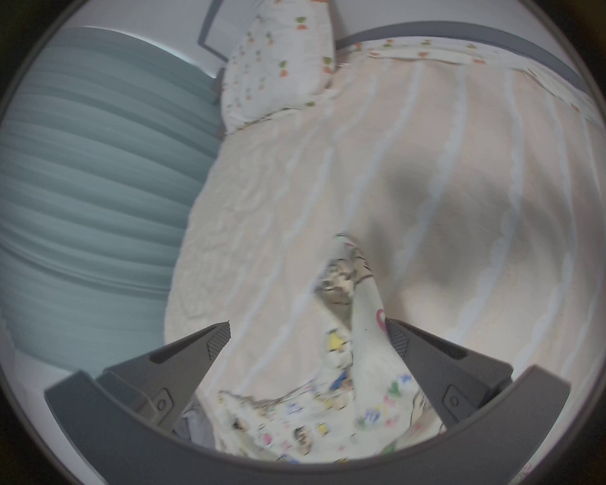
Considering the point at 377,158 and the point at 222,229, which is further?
the point at 222,229

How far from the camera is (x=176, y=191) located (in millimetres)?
962

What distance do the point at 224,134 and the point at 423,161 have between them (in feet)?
4.09

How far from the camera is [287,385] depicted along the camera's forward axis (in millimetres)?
194

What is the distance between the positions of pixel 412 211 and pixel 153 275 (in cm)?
163.2

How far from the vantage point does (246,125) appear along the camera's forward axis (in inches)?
21.73

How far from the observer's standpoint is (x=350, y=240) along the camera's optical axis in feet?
0.59

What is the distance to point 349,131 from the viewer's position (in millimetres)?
211

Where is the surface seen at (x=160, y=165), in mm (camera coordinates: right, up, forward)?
(-960, 521, 815)

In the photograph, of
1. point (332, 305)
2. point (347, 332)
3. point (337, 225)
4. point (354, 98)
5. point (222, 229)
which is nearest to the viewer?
point (347, 332)

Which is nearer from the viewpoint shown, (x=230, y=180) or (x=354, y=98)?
(x=354, y=98)

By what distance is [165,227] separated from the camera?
1.00 m

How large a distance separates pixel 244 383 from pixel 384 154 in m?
0.45

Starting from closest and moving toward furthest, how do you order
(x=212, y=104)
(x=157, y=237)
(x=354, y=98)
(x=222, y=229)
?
(x=354, y=98)
(x=222, y=229)
(x=212, y=104)
(x=157, y=237)

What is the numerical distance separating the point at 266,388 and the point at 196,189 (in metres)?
1.29

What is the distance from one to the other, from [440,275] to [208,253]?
0.58 meters

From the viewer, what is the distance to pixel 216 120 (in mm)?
944

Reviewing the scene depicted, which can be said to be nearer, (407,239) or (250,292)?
(407,239)

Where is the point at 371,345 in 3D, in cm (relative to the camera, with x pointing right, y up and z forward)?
(4.6, -6.9, 9.3)

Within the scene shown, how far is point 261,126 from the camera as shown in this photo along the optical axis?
44.4 cm

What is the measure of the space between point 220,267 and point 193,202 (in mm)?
979

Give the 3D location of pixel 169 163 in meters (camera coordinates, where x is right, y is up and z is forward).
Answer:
(-0.910, 0.542, 0.856)

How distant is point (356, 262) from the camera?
14.6cm
